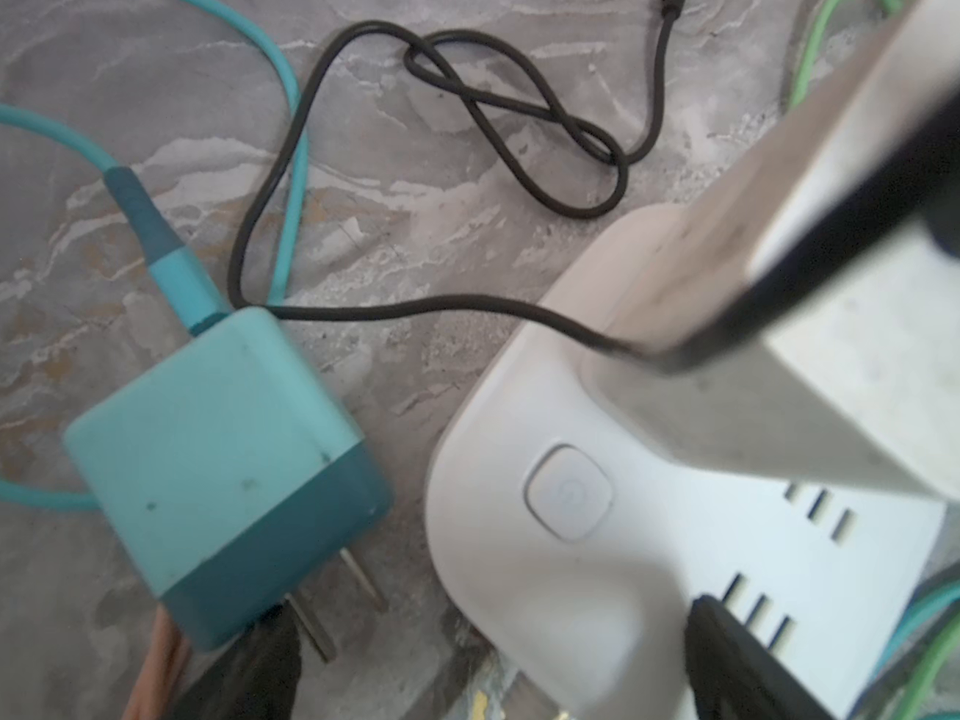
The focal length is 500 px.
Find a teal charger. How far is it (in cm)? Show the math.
Location: (221, 456)
Endpoints: (154, 367), (302, 578)
Size in pixels = √((302 - 154)² + (578 - 367)²) = 258 px
True size ≈ 4.4 cm
Depth = focal length · true size / size in pixels = 500 · 4.4 / 258 = 8.5 cm
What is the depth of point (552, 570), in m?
0.095
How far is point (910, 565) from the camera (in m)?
0.105
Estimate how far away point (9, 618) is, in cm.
10.9
